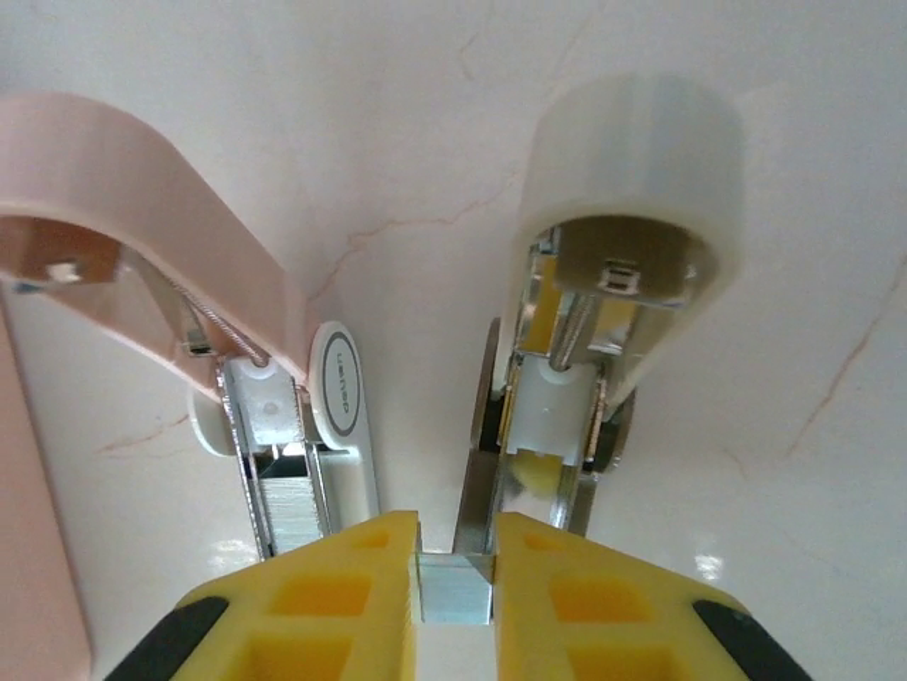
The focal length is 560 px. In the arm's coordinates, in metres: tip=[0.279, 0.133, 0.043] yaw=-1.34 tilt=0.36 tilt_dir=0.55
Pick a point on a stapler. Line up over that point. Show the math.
Stapler: at (624, 186)
Going straight down, the gripper lands at: (459, 537)
Offset right in the picture ≈ 0.019 m
Offset up in the picture ≈ 0.052 m
Picture right, in the arm's axes = (cos(yaw), sin(yaw)) = (cos(-1.34), sin(-1.34)) = (0.229, -0.973)
Picture up, in the arm's axes = (-sin(yaw), cos(yaw)) = (0.973, 0.229)
Move = offset right · picture right + offset up · picture up = 0.019 · (0.229, -0.973) + 0.052 · (0.973, 0.229) = (0.055, -0.007) m
New position = tip + move = (0.279, 0.133) + (0.055, -0.007) = (0.334, 0.126) m
Distance to move = √(0.055² + (-0.007)²) = 0.055 m
Lined up to begin with (within 0.02 m)? 0.055 ≥ 0.02, so no
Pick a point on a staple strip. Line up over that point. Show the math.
Staple strip: at (458, 593)
Going straight down, the gripper lands at: (459, 537)
Offset right in the picture ≈ 0.000 m
Offset up in the picture ≈ -0.009 m
Picture right, in the arm's axes = (cos(yaw), sin(yaw)) = (cos(-1.34), sin(-1.34)) = (0.229, -0.973)
Picture up, in the arm's axes = (-sin(yaw), cos(yaw)) = (0.973, 0.229)
Move = offset right · picture right + offset up · picture up = 0.000 · (0.229, -0.973) + (-0.009) · (0.973, 0.229) = (-0.009, -0.002) m
New position = tip + move = (0.279, 0.133) + (-0.009, -0.002) = (0.270, 0.131) m
Distance to move = √((-0.009)² + (-0.002)²) = 0.009 m
Lined up to begin with (within 0.02 m)? 0.009 < 0.02, so yes
